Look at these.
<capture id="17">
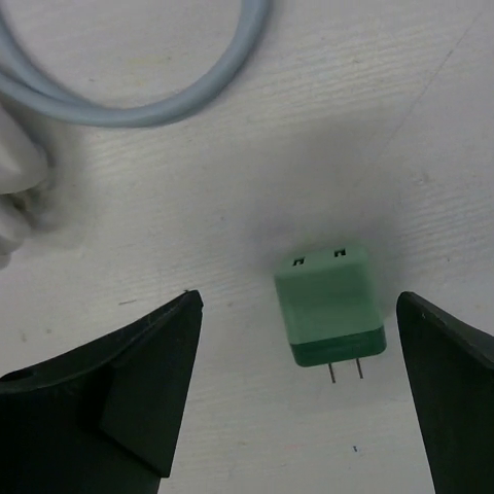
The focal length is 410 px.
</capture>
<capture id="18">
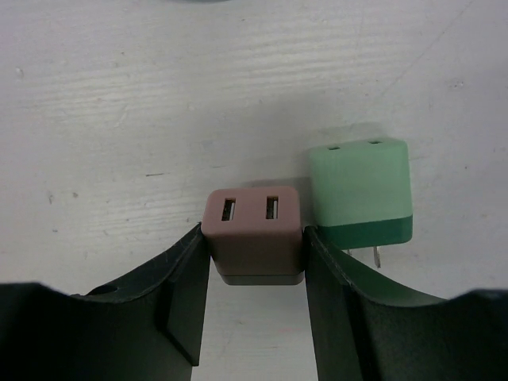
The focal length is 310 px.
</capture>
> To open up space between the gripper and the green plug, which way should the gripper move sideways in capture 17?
Left
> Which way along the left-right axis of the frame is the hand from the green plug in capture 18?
Left
